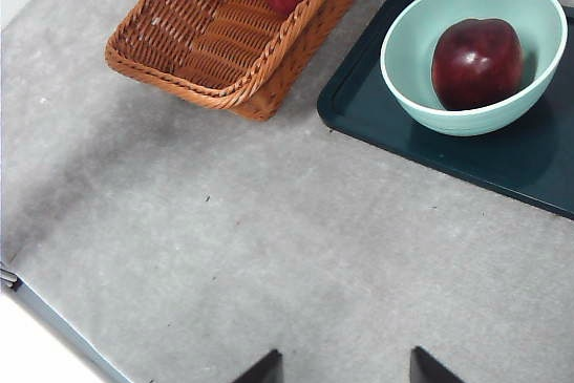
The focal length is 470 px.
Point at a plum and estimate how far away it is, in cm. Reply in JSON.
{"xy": [477, 62], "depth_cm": 31.5}
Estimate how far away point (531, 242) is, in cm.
31.3
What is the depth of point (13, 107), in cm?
57.8
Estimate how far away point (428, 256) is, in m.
0.331
